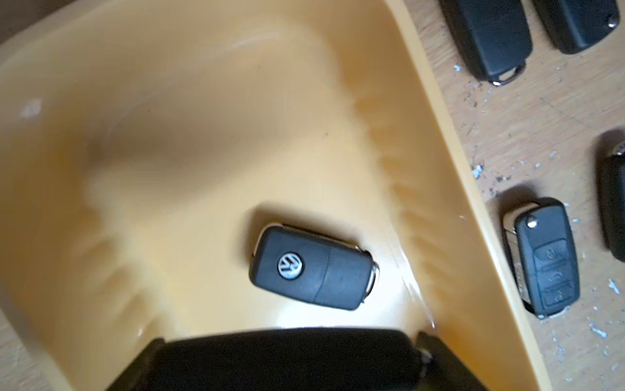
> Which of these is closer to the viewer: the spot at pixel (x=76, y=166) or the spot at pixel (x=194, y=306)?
spot at pixel (x=76, y=166)
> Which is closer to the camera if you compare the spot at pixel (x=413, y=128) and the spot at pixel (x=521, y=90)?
spot at pixel (x=413, y=128)
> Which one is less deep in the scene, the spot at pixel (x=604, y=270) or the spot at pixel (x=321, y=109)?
spot at pixel (x=321, y=109)
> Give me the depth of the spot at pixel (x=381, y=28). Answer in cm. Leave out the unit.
11.7
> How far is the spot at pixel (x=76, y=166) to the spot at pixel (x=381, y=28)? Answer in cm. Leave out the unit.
14.9
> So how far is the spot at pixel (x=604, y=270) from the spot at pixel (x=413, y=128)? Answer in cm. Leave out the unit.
19.6
